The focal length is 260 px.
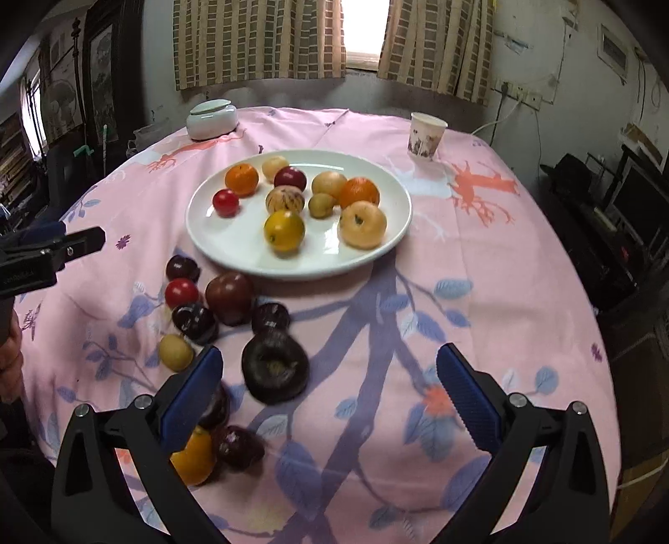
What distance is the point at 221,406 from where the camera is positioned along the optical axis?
0.137 meters

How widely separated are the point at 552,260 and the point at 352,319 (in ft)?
0.937

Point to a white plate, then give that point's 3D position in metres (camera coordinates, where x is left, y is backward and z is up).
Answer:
(234, 251), at (0.097, -0.244, 0.022)

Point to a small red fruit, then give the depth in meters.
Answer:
(225, 202), 0.267 meters

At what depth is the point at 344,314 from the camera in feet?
0.679

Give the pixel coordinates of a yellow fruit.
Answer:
(284,230)

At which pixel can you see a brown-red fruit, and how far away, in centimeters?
[229,297], 17.8 centimeters

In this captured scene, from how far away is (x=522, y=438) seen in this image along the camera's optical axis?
4.3 centimetres

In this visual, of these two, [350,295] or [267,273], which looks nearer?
[267,273]

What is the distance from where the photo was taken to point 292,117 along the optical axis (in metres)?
0.597

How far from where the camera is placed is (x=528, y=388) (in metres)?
0.148

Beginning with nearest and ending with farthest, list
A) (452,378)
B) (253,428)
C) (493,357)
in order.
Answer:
(452,378), (253,428), (493,357)

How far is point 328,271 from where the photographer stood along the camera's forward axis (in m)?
0.196

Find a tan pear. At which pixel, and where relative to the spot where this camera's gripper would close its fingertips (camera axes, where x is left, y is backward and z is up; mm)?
[361,224], offset (-27, -107, 82)

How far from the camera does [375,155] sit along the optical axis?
43.1cm

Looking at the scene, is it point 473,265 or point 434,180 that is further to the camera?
point 434,180

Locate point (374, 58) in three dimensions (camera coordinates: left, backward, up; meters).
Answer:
(-0.192, -0.829, 0.945)

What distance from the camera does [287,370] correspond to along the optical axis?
0.151 m

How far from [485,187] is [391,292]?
296 millimetres

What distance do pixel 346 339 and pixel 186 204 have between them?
28.3cm

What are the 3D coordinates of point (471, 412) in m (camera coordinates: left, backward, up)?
(-0.050, -0.072, -0.050)

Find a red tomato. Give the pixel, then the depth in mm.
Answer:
(181, 292), 186 mm

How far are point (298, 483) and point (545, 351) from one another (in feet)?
0.760
